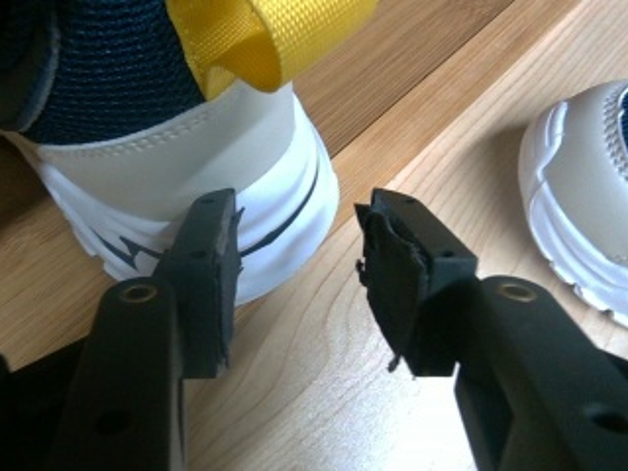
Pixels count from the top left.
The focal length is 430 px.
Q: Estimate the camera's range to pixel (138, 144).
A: 3.4 in
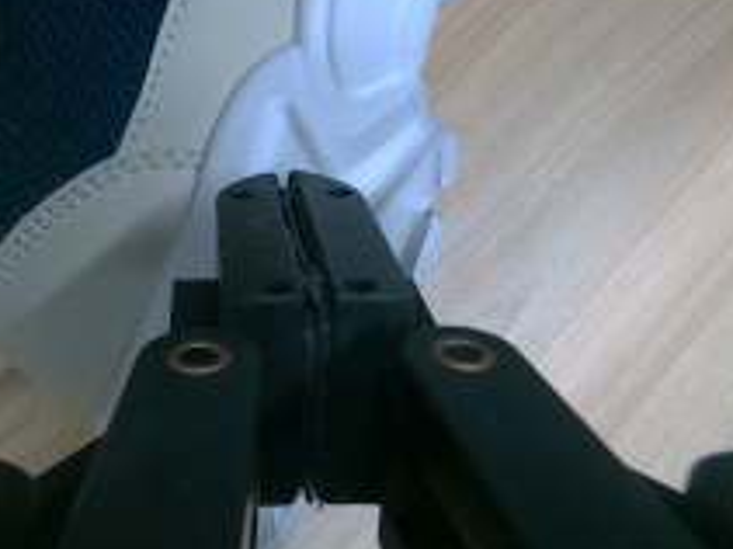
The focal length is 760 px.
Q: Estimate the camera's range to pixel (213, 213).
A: 4.1 in
